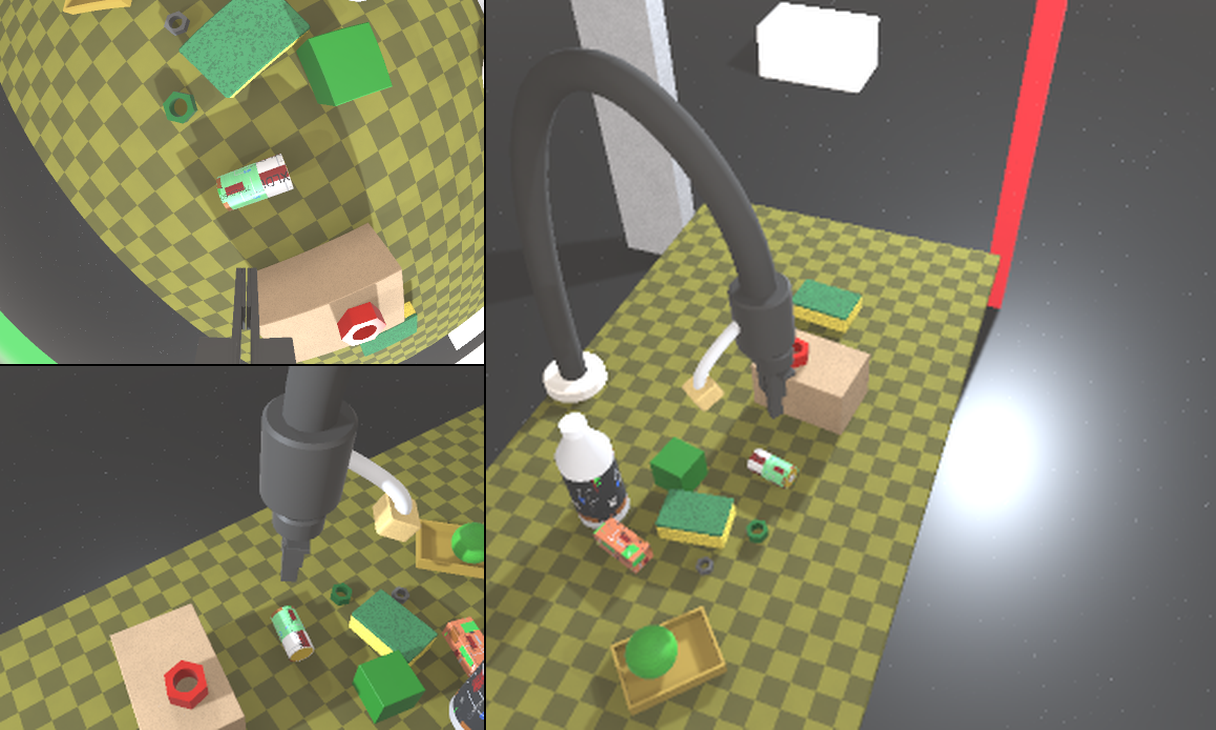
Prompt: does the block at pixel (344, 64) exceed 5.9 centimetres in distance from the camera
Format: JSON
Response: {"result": true}

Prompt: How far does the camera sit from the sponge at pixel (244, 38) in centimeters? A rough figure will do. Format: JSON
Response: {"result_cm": 15}

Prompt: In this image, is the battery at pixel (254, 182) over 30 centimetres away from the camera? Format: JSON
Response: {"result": false}

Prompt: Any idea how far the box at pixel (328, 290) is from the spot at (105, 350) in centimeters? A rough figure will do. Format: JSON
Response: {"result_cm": 254}

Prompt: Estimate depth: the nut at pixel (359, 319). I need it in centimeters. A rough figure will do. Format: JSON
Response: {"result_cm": 16}

